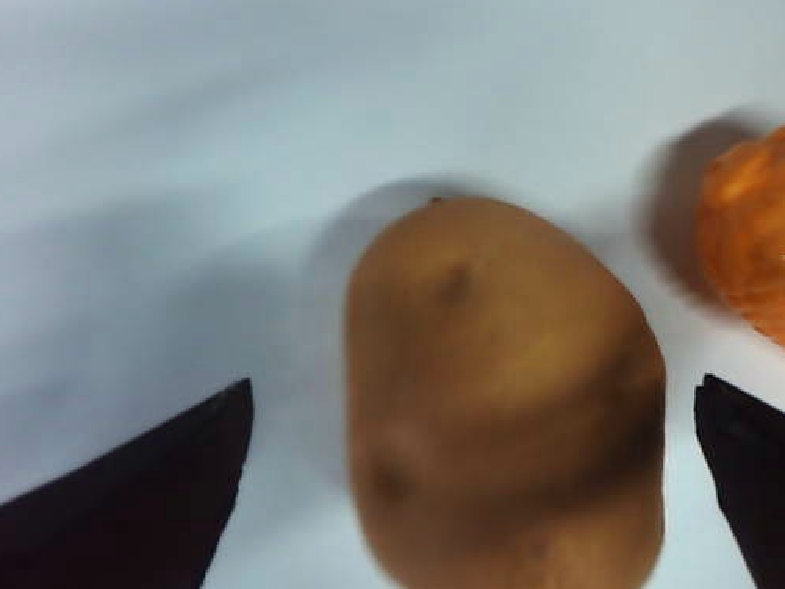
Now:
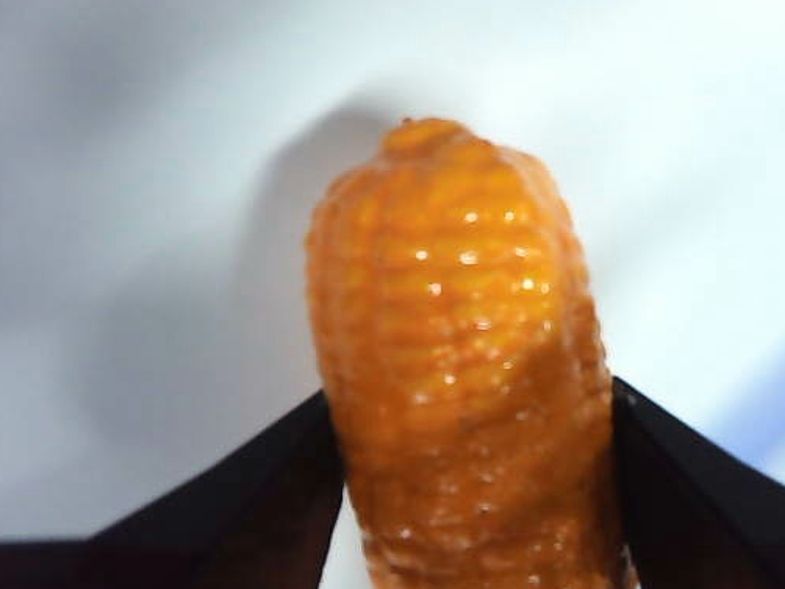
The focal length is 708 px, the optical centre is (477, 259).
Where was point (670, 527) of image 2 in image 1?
on the gripper
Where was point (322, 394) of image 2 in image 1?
on the gripper
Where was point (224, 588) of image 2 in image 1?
on the gripper
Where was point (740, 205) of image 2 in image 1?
out of view
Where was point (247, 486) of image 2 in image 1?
on the gripper
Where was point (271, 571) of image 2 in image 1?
on the gripper
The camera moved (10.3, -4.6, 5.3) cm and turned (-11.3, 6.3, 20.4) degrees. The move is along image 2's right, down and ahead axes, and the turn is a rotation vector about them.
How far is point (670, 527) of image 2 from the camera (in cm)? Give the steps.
Match in image 1: it moves with the camera, so can't triangulate
Depth: about 9.8 cm
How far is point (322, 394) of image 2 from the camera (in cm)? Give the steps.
Match in image 1: it moves with the camera, so can't triangulate
Depth: about 12.0 cm
